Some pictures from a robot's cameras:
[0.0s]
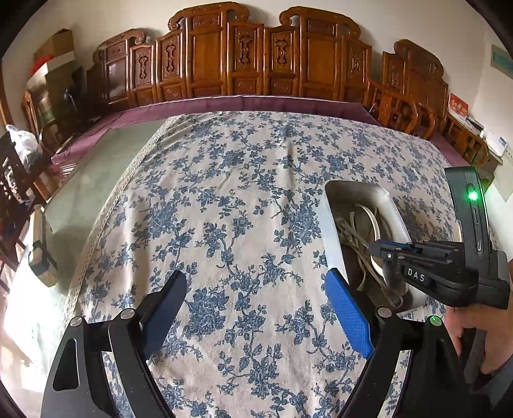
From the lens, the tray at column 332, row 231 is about 243 millimetres away.
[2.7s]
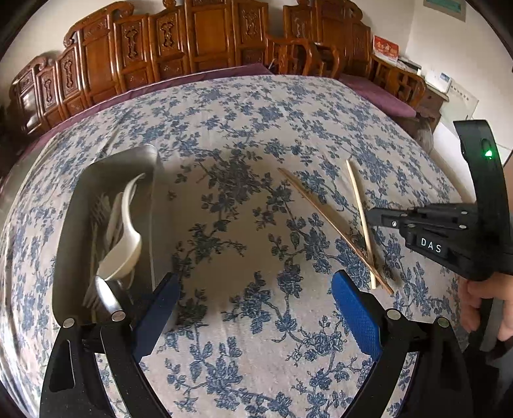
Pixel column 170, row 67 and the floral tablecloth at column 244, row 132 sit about 1022 millimetres from each other.
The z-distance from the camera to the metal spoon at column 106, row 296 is 115 millimetres.
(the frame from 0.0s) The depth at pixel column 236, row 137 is 487 millimetres.
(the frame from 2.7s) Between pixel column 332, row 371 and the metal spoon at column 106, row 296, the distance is 200 millimetres.
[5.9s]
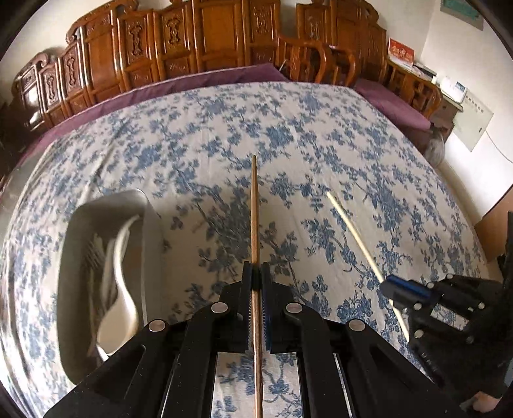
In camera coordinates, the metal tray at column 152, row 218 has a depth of 189 millimetres.
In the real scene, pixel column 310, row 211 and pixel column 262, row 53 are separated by 1110 millimetres, point to point.
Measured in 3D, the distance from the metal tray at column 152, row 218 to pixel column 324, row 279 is 193 millimetres.
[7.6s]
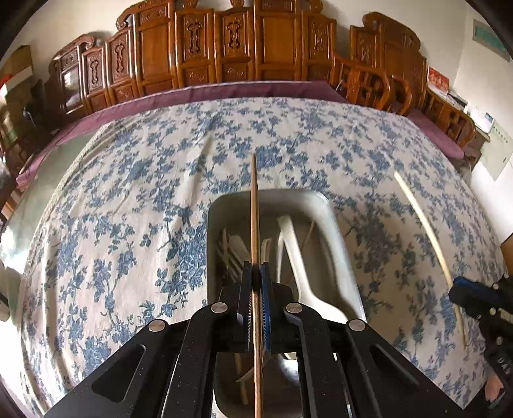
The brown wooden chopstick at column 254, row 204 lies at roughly 151 millimetres from the camera.
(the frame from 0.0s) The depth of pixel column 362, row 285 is 233 millimetres.
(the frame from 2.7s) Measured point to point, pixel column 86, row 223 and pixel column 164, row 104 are 355 millimetres apart.
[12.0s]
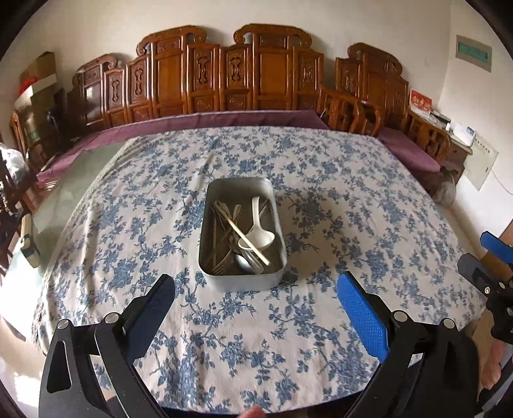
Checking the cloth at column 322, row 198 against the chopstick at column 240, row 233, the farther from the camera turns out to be the cloth.
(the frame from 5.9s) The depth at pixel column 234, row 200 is 255 millimetres.
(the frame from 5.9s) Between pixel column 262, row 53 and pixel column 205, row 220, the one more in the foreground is pixel column 205, row 220.
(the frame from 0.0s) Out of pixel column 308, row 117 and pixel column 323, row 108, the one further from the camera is pixel column 323, row 108.
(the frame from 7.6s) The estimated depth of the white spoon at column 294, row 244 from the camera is 191 millimetres.
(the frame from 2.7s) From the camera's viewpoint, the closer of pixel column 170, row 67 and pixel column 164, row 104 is pixel column 164, row 104.
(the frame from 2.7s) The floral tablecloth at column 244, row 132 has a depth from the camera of 323 millimetres.
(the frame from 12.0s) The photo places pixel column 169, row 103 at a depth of 1180 millimetres.
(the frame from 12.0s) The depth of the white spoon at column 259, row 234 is 326 millimetres.
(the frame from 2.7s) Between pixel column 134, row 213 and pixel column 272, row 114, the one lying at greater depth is pixel column 272, row 114.
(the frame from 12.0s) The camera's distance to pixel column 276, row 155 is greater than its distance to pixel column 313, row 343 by 347 millimetres.
